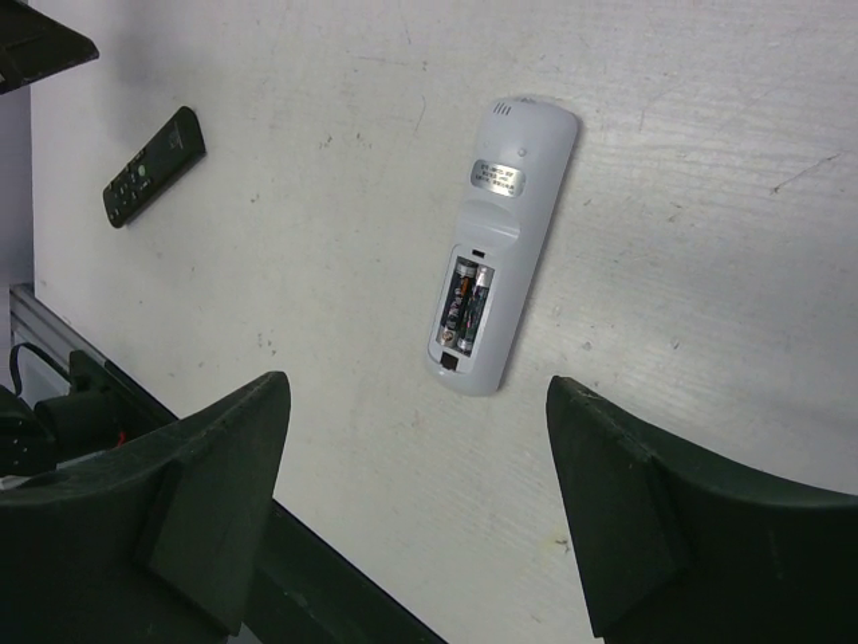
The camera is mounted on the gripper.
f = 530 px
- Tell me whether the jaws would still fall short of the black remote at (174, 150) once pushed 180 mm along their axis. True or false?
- True
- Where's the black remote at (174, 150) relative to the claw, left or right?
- Left
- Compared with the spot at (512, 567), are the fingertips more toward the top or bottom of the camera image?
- Top
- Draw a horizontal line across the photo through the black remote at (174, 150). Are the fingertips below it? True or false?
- True
